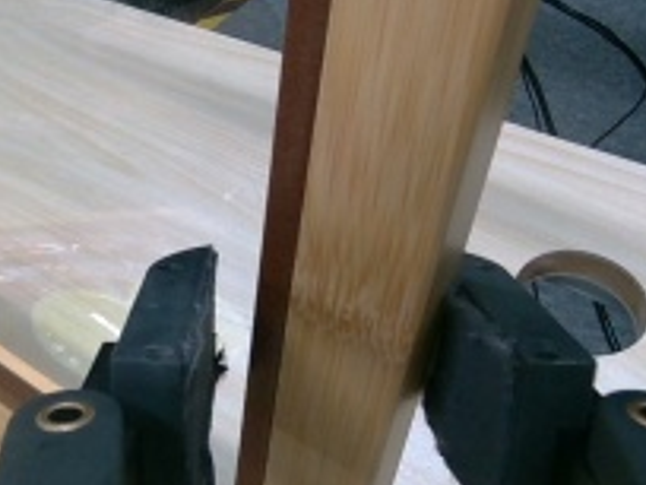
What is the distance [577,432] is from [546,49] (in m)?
1.48

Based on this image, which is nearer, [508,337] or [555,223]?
[508,337]

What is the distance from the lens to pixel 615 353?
0.27 metres

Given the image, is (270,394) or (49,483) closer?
(49,483)

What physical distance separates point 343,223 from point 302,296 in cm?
1.2

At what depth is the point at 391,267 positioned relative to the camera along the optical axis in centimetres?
8.2

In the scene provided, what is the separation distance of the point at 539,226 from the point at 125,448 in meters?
0.27

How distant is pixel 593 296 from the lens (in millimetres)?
285

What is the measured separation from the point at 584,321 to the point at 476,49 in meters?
0.23

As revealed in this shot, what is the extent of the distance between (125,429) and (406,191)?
0.04 metres

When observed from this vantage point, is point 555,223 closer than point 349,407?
No

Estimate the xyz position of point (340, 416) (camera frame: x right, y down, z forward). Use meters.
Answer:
(0.002, 0.024, 0.094)

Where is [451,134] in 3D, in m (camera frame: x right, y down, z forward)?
(0.013, -0.011, 0.073)

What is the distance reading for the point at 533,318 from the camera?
0.08m

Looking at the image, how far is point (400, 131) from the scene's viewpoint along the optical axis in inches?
2.95

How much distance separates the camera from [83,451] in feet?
0.20

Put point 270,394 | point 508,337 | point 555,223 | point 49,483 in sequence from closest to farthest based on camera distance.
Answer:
1. point 49,483
2. point 508,337
3. point 270,394
4. point 555,223

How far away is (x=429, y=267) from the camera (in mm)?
80

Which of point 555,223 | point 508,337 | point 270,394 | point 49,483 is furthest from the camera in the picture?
point 555,223

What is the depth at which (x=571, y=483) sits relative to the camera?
0.07m

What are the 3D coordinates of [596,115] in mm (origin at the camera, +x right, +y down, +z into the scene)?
(492, -230, 1302)

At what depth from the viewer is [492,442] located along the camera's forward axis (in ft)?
0.26
